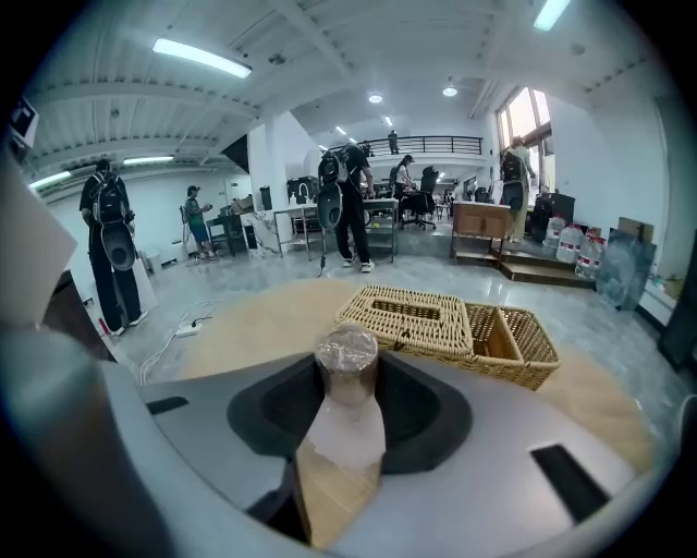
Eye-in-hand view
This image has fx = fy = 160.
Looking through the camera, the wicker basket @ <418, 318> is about 22.1 centimeters away.
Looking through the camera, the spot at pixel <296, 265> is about 230.1 centimeters away.
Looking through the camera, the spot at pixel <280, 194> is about 280.8 centimeters away.
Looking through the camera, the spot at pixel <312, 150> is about 365.9 centimeters away.
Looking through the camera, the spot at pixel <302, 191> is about 237.5 centimeters away.
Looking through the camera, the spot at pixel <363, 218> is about 180.4 centimeters away.
